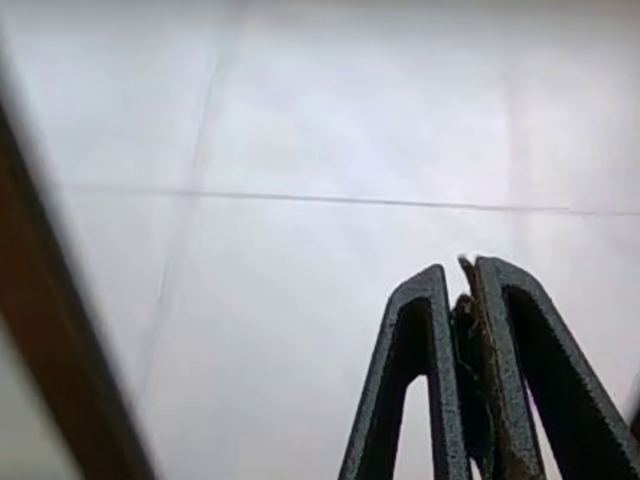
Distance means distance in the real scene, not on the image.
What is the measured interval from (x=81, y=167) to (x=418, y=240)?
68.2 cm

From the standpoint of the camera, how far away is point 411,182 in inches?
71.90

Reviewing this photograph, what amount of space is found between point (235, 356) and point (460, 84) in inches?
30.91

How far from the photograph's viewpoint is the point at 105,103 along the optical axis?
1996 millimetres

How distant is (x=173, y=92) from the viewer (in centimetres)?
200.6

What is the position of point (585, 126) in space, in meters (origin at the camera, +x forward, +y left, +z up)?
(1.889, -0.545, 0.229)

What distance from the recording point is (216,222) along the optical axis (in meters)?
1.788

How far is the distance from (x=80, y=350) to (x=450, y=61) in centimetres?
132.5

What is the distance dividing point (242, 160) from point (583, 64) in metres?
0.758

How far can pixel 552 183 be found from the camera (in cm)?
180.5

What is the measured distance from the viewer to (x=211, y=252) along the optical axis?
1745 mm

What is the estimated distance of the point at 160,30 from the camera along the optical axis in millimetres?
2130

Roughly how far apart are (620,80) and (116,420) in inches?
54.71

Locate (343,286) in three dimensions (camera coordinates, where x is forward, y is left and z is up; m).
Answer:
(1.691, -0.047, -0.087)

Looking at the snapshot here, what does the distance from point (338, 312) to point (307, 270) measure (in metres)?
0.107

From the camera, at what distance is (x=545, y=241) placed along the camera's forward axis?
1724 millimetres

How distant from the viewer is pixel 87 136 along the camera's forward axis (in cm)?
193.9

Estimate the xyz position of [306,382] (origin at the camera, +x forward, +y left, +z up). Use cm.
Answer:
(154.3, 2.0, -24.0)
